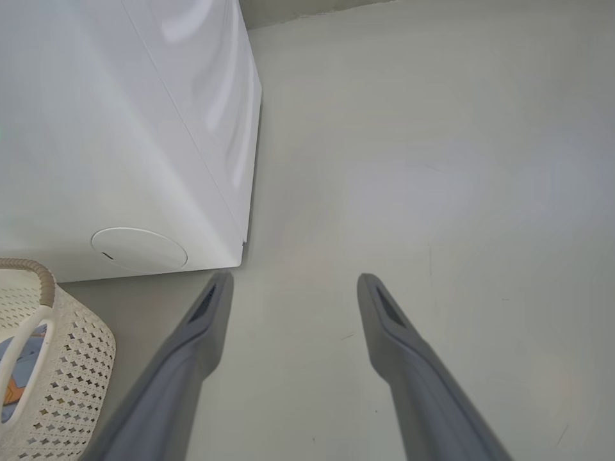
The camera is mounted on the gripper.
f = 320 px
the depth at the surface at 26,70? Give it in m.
The depth is 0.171 meters.
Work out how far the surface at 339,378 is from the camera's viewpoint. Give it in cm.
Roughly 32.0 centimeters from the viewpoint.
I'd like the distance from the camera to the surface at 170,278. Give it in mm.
It's 416 millimeters away.
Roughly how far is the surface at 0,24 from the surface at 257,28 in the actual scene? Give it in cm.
Approximately 77.7 centimeters.
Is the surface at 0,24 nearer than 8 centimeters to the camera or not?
no
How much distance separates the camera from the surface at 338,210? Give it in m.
Somewhere near 0.442 meters.
